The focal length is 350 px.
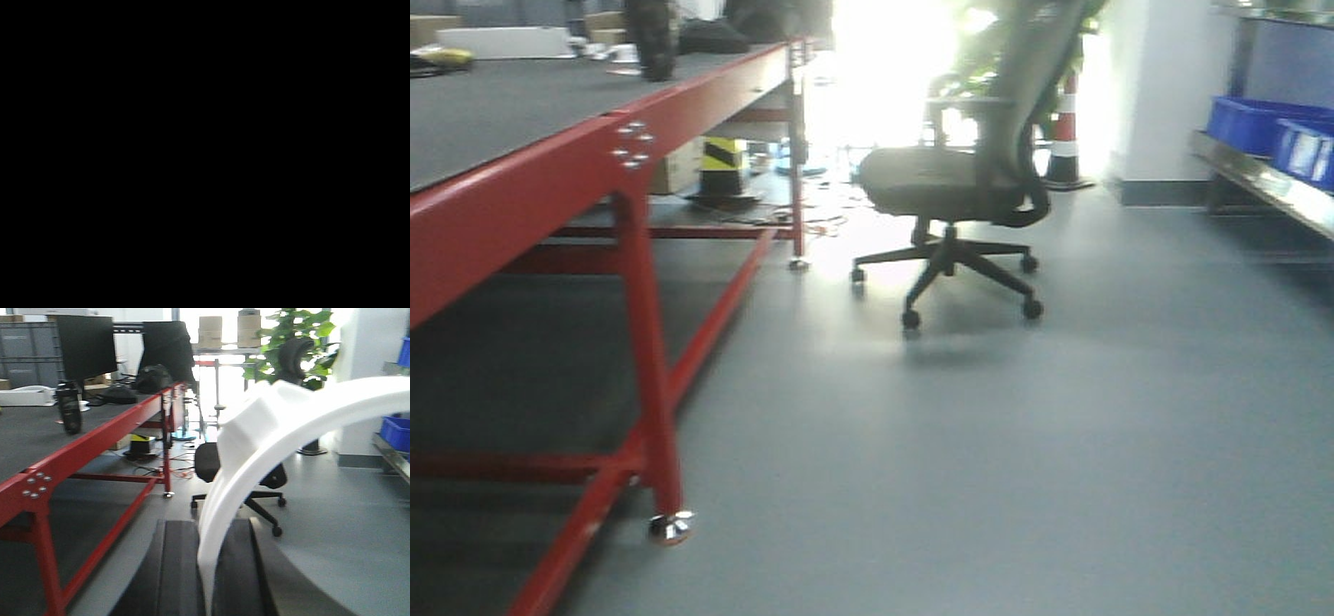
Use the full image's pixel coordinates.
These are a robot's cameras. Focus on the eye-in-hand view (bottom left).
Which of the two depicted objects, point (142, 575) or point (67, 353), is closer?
point (142, 575)

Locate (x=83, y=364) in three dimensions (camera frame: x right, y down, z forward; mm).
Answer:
(-637, -507, 1823)

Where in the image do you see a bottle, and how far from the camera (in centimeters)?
(69, 406), 139.2 centimeters

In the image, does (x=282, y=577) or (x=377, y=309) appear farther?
(x=377, y=309)

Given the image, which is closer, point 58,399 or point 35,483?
point 35,483

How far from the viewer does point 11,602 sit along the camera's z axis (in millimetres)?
1587

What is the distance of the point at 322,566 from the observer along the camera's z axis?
1759 millimetres

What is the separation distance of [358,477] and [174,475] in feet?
4.633

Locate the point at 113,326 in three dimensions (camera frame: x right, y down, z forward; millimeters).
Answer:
(-553, -823, 2102)

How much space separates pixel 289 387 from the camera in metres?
0.095

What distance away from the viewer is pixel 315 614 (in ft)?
0.222

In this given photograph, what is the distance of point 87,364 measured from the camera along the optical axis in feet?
6.112

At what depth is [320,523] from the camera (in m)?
2.098

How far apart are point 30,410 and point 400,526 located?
218.0 cm

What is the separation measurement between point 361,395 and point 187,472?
277.8cm

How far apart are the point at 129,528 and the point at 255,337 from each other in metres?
2.018

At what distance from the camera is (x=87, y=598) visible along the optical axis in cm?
160.5

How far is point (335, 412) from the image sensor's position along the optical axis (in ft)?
0.250
